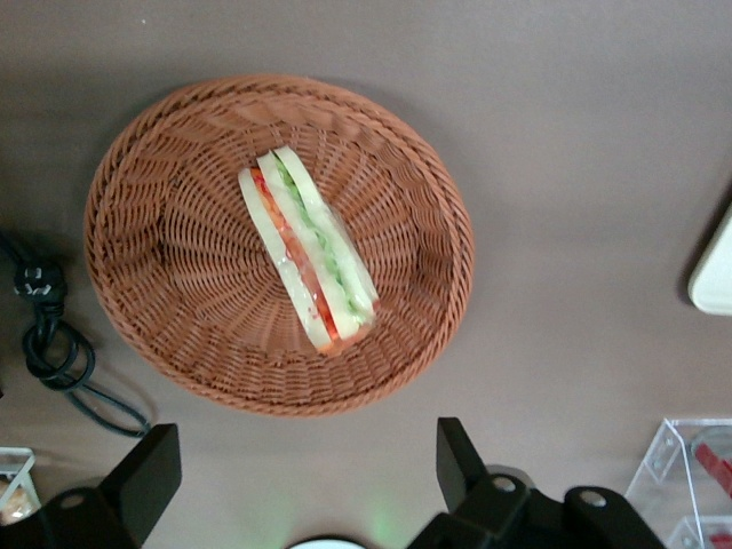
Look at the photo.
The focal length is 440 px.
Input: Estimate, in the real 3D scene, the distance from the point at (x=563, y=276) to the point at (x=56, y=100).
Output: 0.442 meters
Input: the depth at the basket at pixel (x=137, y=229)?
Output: 0.348 meters
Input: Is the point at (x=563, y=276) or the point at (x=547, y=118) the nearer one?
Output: The point at (x=547, y=118)
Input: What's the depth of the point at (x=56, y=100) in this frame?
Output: 0.325 meters
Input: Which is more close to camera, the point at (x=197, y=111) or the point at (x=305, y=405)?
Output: The point at (x=197, y=111)
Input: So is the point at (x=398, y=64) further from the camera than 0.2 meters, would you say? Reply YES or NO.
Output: YES
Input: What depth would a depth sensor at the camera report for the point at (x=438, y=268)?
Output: 0.361 meters
